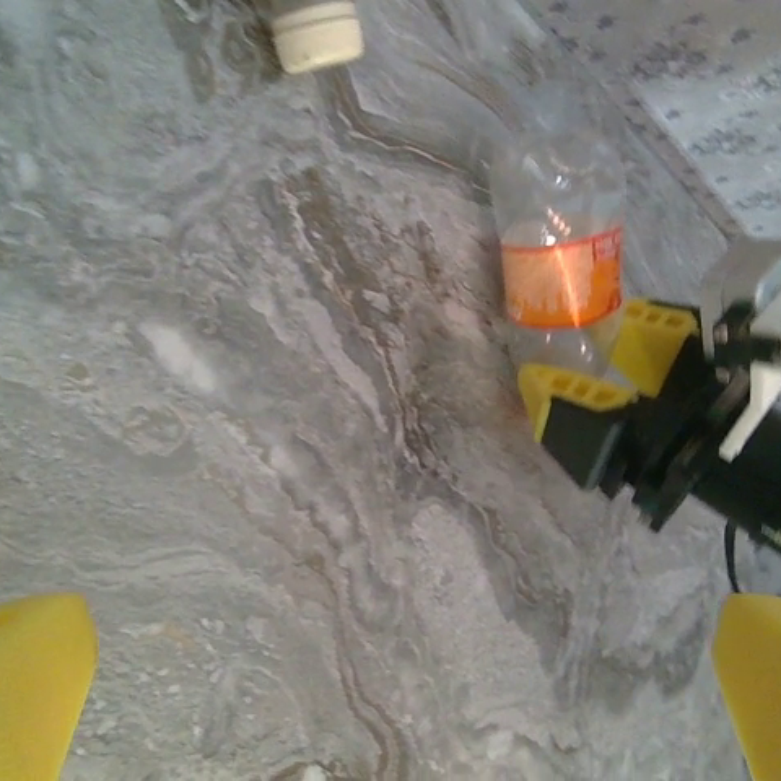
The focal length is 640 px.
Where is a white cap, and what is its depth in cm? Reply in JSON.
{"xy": [316, 33], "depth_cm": 22.5}
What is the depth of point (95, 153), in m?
0.196
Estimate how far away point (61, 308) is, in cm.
18.9
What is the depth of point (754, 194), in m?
0.589
